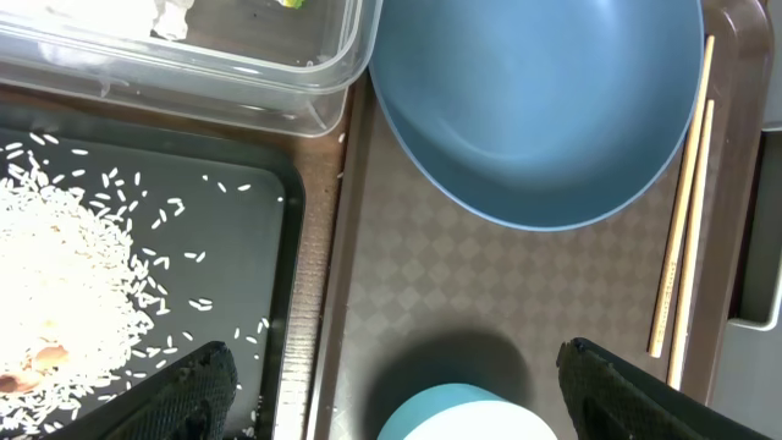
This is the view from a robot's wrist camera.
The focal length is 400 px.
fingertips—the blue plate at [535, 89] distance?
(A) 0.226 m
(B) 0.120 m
A
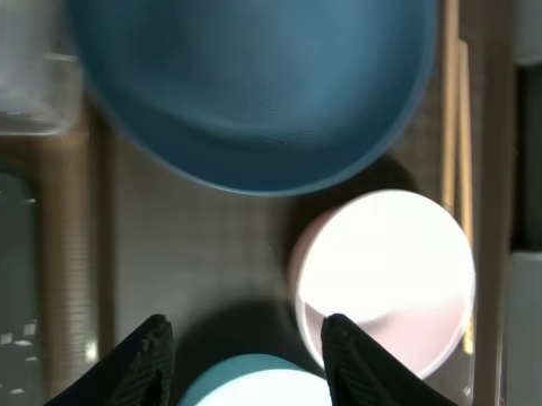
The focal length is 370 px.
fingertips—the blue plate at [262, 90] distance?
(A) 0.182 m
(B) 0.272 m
A
